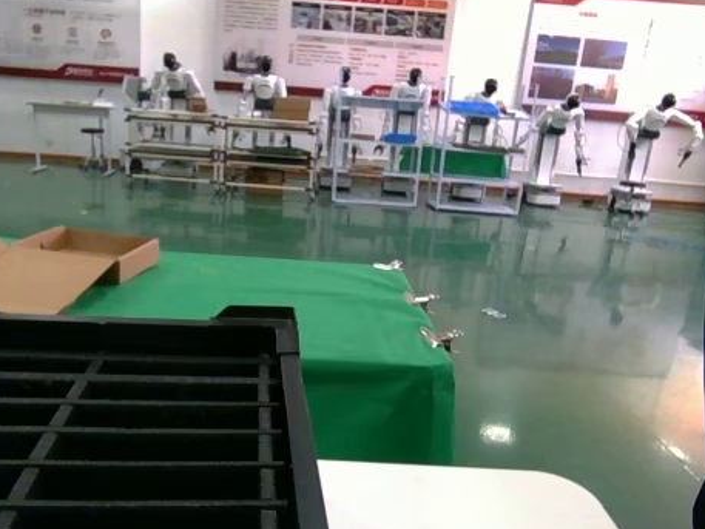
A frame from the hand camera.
How far does the surface at column 244, row 184 lie from the point of view of this shot?
[a] 12.4 ft
[b] 23.1 ft
b
I want to know how far the surface at column 454, row 193 is from the surface at column 667, row 13.
[a] 11.4 ft
[b] 5.9 ft
[c] 22.1 ft
a
Determine whether the surface at column 511, row 10 or the surface at column 67, row 238 is closer to the camera.
[a] the surface at column 511, row 10
[b] the surface at column 67, row 238
b
Tell me the distance from the camera to the surface at column 253, row 184.
[a] 98.9 ft
[b] 23.3 ft
[c] 48.0 ft
[d] 11.3 ft
b
Could you estimate how far the surface at column 454, row 193 is from the camera?
[a] 12.5 ft
[b] 24.7 ft
b
